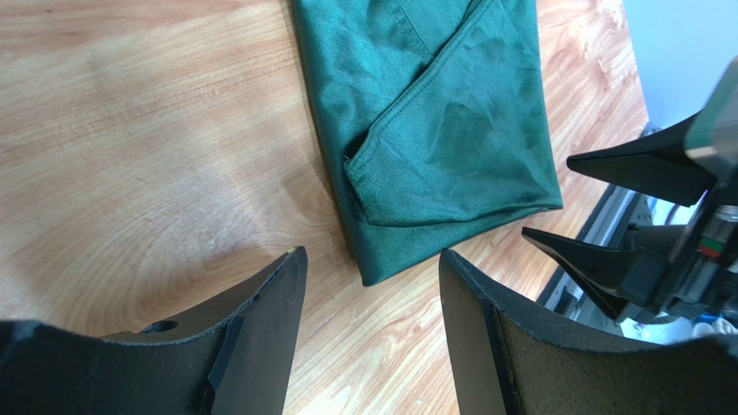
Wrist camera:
To be level with the napkin located at 433,129, the gripper must still advance 4.3 in.
Measured left/right from the fingertips, the napkin located at 433,129 sits 1.5 in right.
